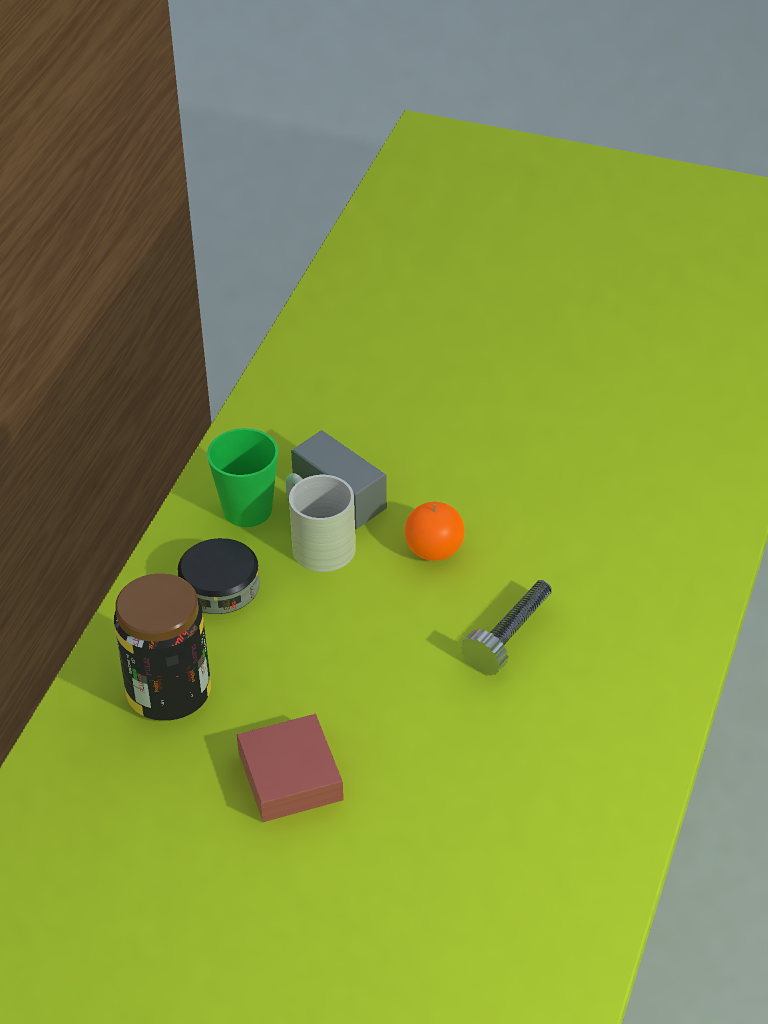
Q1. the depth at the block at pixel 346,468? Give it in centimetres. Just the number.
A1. 214

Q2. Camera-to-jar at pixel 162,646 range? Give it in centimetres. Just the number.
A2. 188

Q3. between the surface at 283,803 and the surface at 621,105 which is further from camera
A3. surface at 621,105

